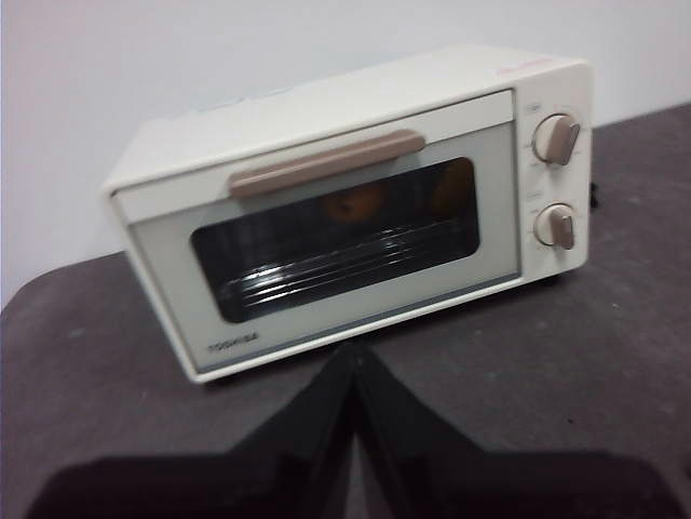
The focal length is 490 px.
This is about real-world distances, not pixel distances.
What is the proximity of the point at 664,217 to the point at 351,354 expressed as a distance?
0.544 metres

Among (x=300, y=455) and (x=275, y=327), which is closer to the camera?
(x=300, y=455)

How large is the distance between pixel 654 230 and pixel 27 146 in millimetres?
792

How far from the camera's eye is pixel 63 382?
1.630 ft

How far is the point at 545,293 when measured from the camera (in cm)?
46.6

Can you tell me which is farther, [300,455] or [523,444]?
[523,444]

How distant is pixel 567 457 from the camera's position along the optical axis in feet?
0.187

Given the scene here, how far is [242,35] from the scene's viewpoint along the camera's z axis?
66.9cm

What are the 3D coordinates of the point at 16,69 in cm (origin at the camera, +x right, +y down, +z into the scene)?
(-43.6, -24.7, 63.5)

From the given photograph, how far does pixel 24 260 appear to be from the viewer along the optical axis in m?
0.741

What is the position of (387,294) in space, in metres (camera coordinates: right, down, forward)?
(0.029, 0.030, 0.423)

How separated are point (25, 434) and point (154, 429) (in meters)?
0.130

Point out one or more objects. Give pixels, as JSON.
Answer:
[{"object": "potato", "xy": [362, 204]}, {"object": "oven", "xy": [325, 103]}]

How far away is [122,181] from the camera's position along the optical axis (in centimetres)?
33.3

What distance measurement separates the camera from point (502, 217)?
1.341 feet

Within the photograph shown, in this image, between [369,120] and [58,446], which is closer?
[369,120]

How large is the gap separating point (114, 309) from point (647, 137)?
2.564 ft

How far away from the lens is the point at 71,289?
67.9cm
